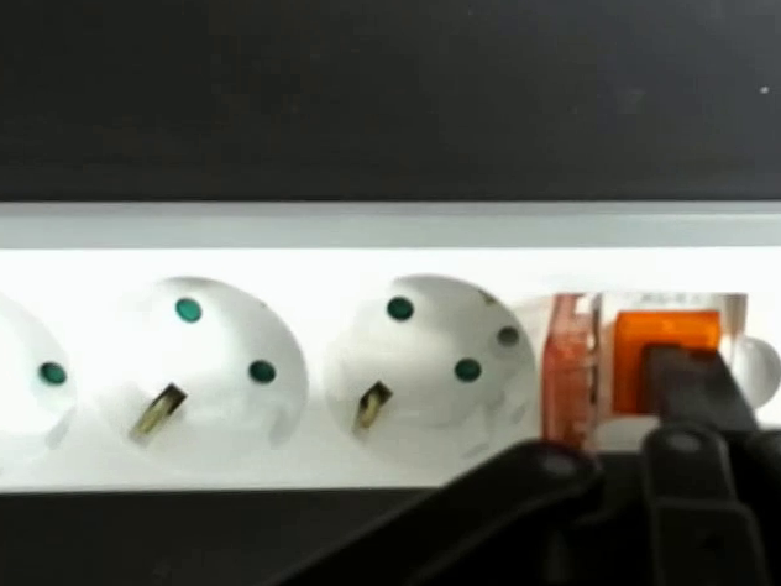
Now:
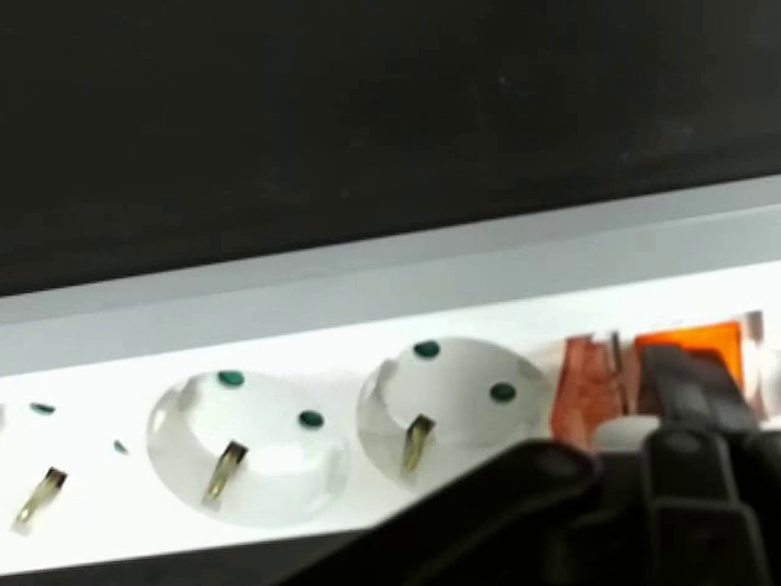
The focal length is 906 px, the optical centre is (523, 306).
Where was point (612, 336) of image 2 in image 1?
[594, 309]
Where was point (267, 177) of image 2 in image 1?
[265, 121]
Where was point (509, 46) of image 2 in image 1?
[526, 30]
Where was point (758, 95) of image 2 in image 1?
[747, 117]
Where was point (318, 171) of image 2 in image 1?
[317, 123]
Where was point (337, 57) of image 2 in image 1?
[361, 11]
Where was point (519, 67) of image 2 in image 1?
[532, 51]
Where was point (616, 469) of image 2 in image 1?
on the gripper
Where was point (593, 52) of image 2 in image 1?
[603, 49]
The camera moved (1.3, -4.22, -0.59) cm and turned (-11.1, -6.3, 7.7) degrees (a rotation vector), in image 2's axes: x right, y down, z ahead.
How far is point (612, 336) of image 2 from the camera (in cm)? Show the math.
In image 1: (594, 309)
Lens distortion: small
With the camera's turn undone = (594, 309) rotated by (11.1, 6.3, -7.7) degrees = (686, 114)
Shift in y = 114 - 336 = -222 px
Pixels from centre = 114 - 306 = -192 px
Depth = (focal length × move down - pixels from centre × move ahead) / shift = (906 × (-4.22) - (-192) × (-0.59)) / (-222) = (-3823.32 - 113.28) / (-222) = -3936.6 / (-222) = 17.7 cm
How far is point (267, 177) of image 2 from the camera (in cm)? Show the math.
In image 1: (265, 121)
Lens distortion: small
With the camera's turn undone = (265, 121) rotated by (11.1, 6.3, -7.7) degrees = (324, -32)
Shift in y = -32 - 177 = -209 px
Pixels from centre = -32 - 306 = -338 px
Depth = (focal length × move down - pixels from centre × move ahead) / shift = (906 × (-4.22) - (-338) × (-0.59)) / (-209) = (-3823.32 - 199.42) / (-209) = -4022.74 / (-209) = 19.2 cm
